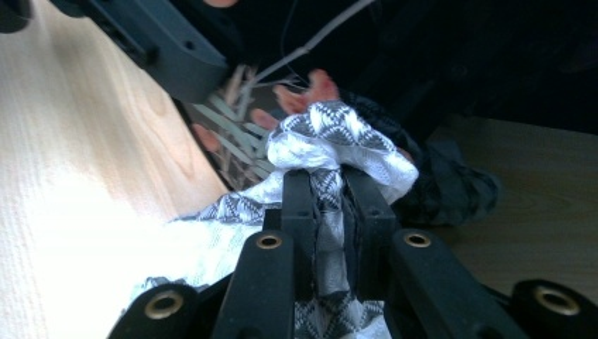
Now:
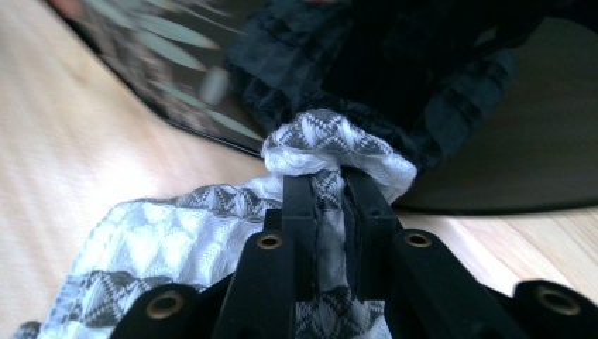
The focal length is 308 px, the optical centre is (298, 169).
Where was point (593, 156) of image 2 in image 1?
[578, 254]
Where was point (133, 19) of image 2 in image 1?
[255, 161]
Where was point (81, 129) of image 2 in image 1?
[188, 215]
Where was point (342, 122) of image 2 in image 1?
moved
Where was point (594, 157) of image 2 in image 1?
[579, 255]
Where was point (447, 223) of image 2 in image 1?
hidden
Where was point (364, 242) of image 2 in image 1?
on the gripper
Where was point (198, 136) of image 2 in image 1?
hidden
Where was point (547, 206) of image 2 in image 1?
hidden
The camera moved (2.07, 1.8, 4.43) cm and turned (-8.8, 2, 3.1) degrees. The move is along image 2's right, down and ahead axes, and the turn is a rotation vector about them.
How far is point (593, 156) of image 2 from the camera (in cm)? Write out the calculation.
Same point in image 1: (578, 254)
Lens distortion: small
Without the rotation = (578, 254) rotated by (8.8, -2, -3.1) degrees = (555, 189)
Parallax in x = 555 - 593 = -38 px
Pixels from centre = 555 - 298 = 257 px
Depth = (focal length * move right - pixels from centre * move ahead) / parallax = (308 * 2.07 - 257 * 4.43) / (-38) = (637.56 - 1138.51) / (-38) = -500.95 / (-38) = 13.2 cm
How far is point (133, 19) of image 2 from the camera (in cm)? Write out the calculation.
Same point in image 1: (255, 161)
Lens distortion: small
Without the rotation = (255, 161) rotated by (8.8, -2, -3.1) degrees = (242, 116)
Parallax in x = 242 - 133 = 109 px
Pixels from centre = 242 - 298 = -56 px
Depth = (focal length * move right - pixels from centre * move ahead) / parallax = (308 * 2.07 - (-56) * 4.43) / 109 = (637.56 - (-248.08)) / 109 = 885.64 / 109 = 8.1 cm
